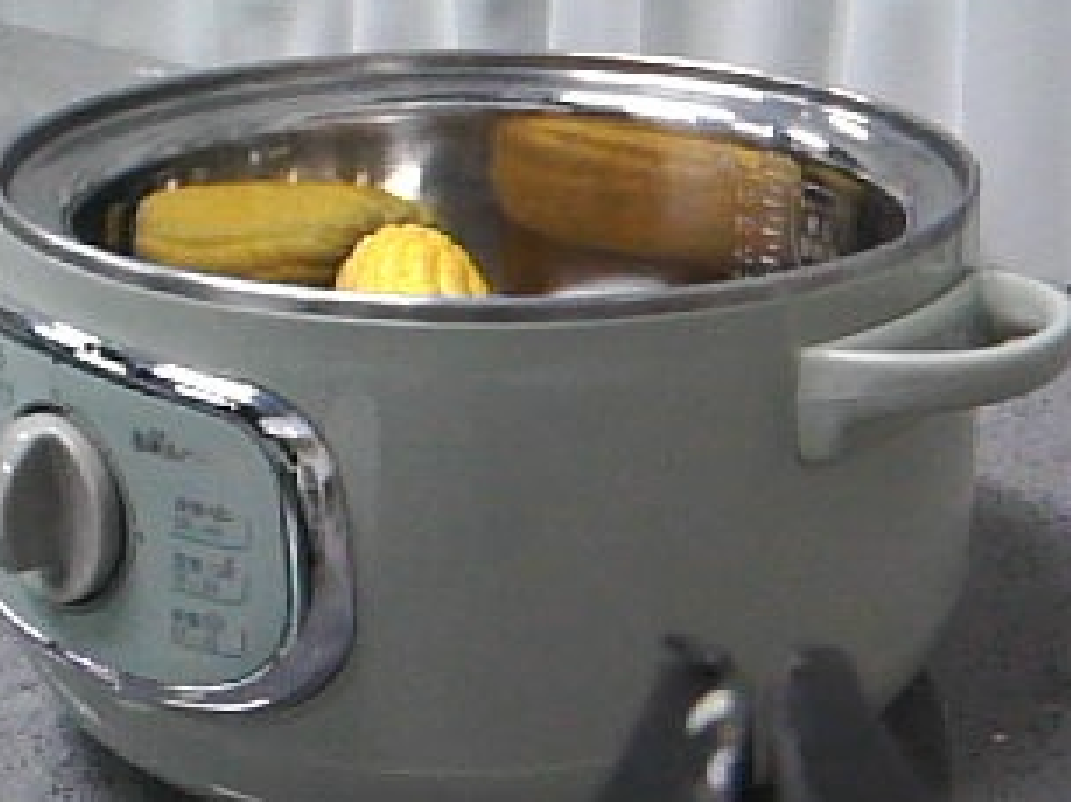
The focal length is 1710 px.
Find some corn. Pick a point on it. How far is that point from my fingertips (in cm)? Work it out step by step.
Where the fingertips would meet: at (769, 765), depth ≈ 11.7 cm
Corn: at (407, 257), depth ≈ 50.0 cm
Ahead = object depth - fingertip depth = 50.0 - 11.7 = 38.3 cm
Right of the fingertips ≈ -10.3 cm
Down from the fingertips ≈ -4.4 cm
Total distance = √(ahead² + right² + down²) = √(38.3² + (-10.3)² + (-4.4)²) = 39.9 cm
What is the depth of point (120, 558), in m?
0.356
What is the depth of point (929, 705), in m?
0.442
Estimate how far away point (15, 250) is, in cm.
36.9
